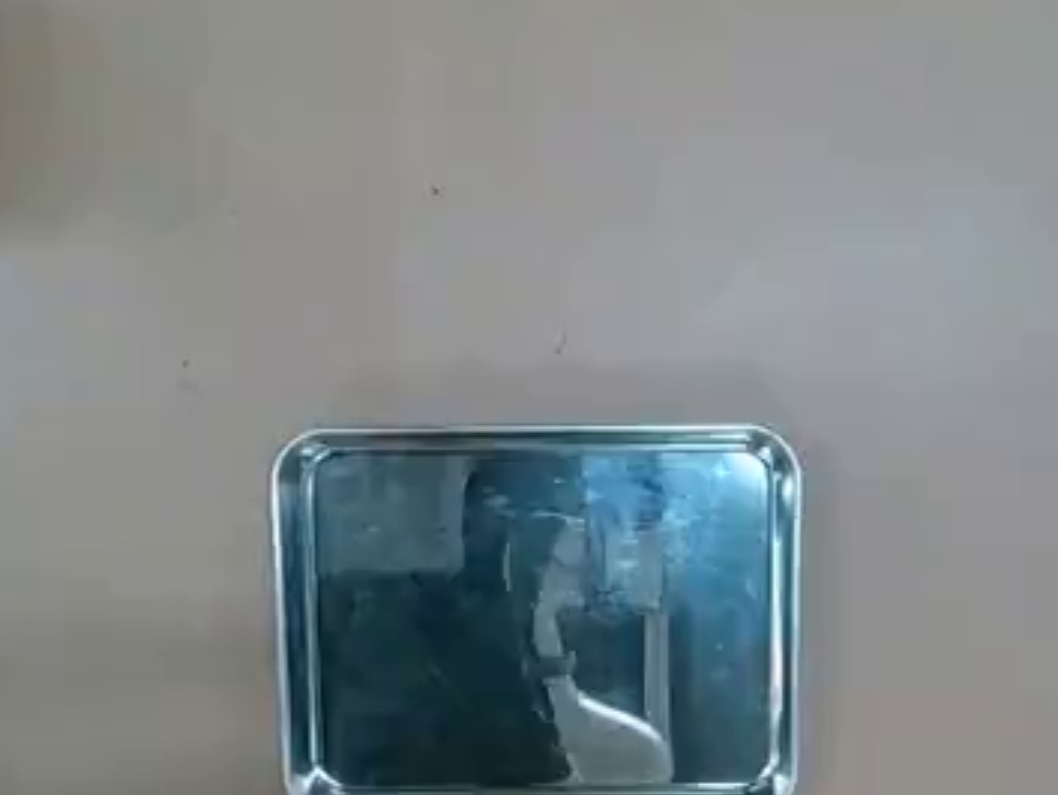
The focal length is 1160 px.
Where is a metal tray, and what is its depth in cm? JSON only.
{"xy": [540, 619], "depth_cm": 60.3}
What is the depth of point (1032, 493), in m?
0.60
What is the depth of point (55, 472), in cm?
60.1
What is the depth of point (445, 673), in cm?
60.6
